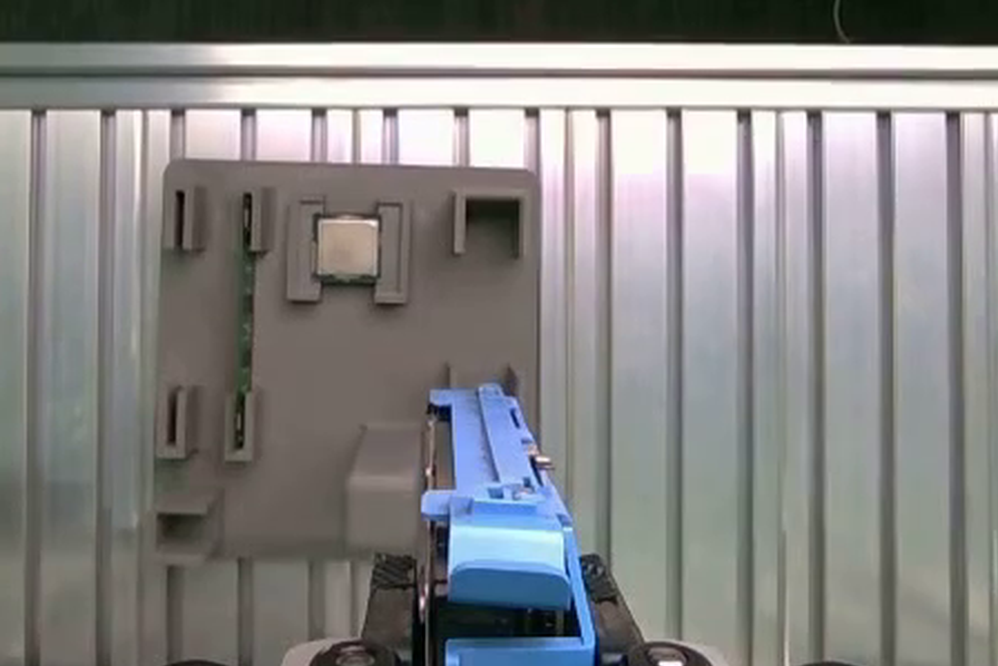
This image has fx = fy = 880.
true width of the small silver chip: 3.4 centimetres
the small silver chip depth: 47.1 centimetres
